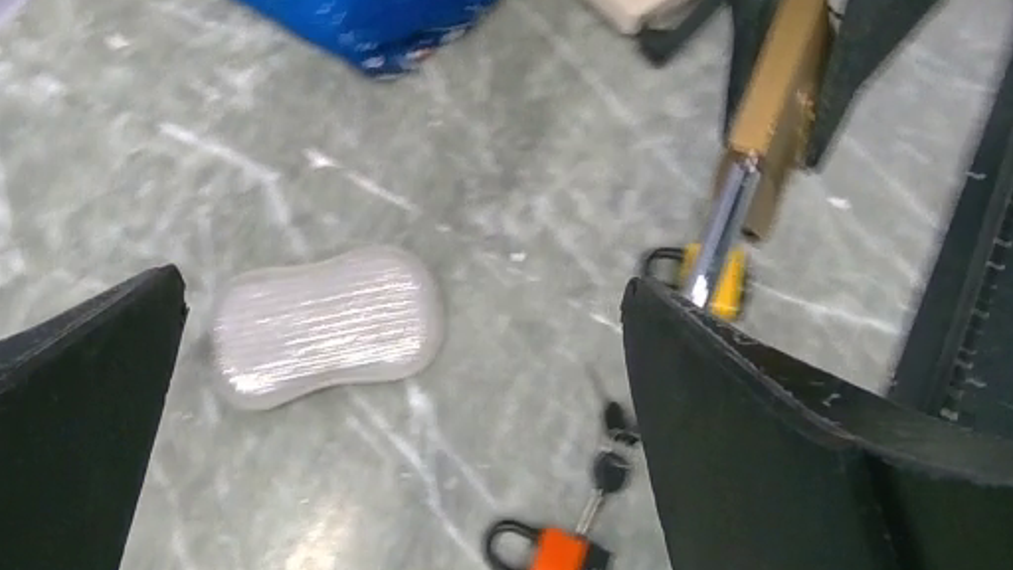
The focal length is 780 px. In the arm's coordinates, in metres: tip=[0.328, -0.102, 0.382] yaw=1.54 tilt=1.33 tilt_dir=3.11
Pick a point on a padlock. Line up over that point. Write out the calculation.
Padlock: at (568, 567)
Where the gripper would land: (427, 483)
Error right in the picture ≈ 0.082 m
Error up in the picture ≈ -0.046 m
Picture right, in the arm's axes = (cos(yaw), sin(yaw)) = (cos(1.54), sin(1.54)) = (0.031, 1.000)
Picture up, in the arm's axes = (-sin(yaw), cos(yaw)) = (-1.000, 0.031)
Move = error right * picture right + error up * picture up = 0.082 * (0.031, 1.000) + (-0.046) * (-1.000, 0.031) = (0.049, 0.081) m
New position = tip + move = (0.328, -0.102) + (0.049, 0.081) = (0.377, -0.021) m
Length of the move = sqrt(0.049^2 + 0.081^2) = 0.095 m
Lined up to begin with (within 0.02 m)? 0.095 >= 0.02, so no
